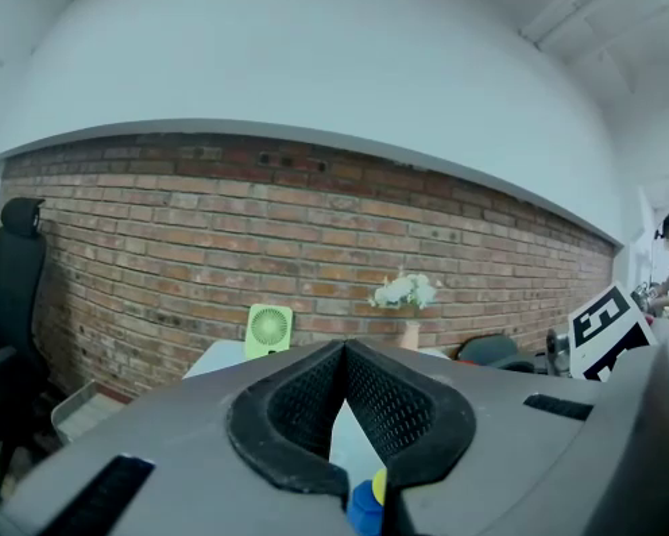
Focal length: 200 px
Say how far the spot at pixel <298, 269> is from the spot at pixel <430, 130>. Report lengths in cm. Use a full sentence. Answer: Taking depth into account, the spot at pixel <298, 269> and the spot at pixel <430, 130> are 61.7 centimetres apart.
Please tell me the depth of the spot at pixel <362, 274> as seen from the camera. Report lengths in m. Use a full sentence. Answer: The spot at pixel <362, 274> has a depth from the camera of 0.682 metres.
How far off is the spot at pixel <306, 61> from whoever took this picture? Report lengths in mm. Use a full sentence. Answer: Seen from the camera, the spot at pixel <306, 61> lies at a depth of 440 millimetres.
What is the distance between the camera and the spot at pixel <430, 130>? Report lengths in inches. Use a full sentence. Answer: The z-distance from the camera to the spot at pixel <430, 130> is 20.3 inches.
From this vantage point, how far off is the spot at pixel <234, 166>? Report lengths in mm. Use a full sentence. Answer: In camera coordinates, the spot at pixel <234, 166> has a depth of 588 millimetres.
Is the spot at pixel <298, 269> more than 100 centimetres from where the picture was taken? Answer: no
